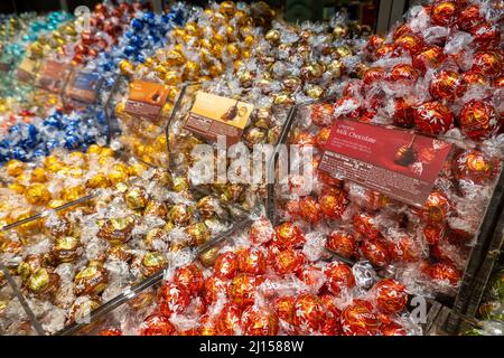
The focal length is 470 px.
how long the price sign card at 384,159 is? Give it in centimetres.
10.7
